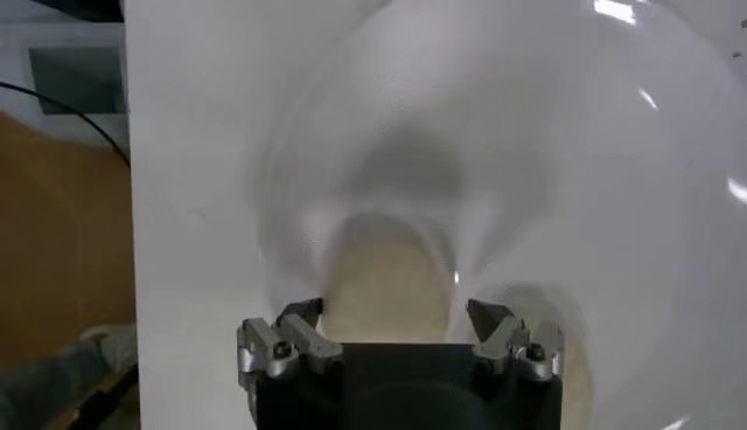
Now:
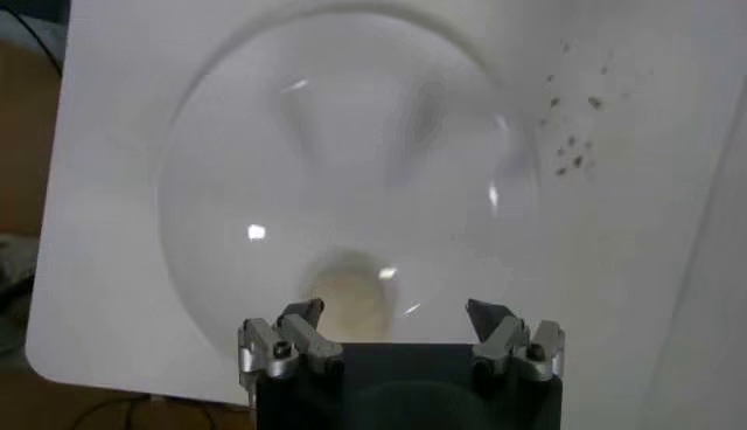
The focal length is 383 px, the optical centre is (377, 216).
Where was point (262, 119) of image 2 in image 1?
[368, 140]
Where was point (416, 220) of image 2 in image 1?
[590, 225]
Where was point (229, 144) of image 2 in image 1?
[334, 180]
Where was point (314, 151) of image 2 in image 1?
[440, 164]
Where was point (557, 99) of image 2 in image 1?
out of view
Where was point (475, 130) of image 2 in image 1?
[648, 87]
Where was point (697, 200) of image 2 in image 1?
out of view
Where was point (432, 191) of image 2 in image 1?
[604, 182]
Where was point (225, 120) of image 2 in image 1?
[324, 152]
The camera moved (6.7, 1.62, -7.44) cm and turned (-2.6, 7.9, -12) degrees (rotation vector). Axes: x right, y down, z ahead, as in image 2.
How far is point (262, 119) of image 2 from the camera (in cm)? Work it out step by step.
Match in image 1: (368, 140)
Lens distortion: small
Without the rotation = (368, 140) rotated by (2.6, -7.9, 12) degrees = (333, 115)
Parallax in x = 333 - 262 = 71 px
Pixels from centre = 333 - 377 = -44 px
Depth = (focal length × move right - pixels from centre × move ahead) / parallax = (383 × 6.7 - (-44) × (-7.44)) / 71 = (2566.1 - 327.36) / 71 = 2238.74 / 71 = 31.5 cm
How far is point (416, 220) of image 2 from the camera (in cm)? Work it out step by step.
Match in image 1: (590, 225)
Lens distortion: small
Without the rotation = (590, 225) rotated by (2.6, -7.9, 12) degrees = (521, 244)
Parallax in x = 521 - 416 = 105 px
Pixels from centre = 521 - 377 = 144 px
Depth = (focal length × move right - pixels from centre × move ahead) / parallax = (383 × 6.7 - 144 × (-7.44)) / 105 = (2566.1 - (-1071.36)) / 105 = 3637.46 / 105 = 34.6 cm
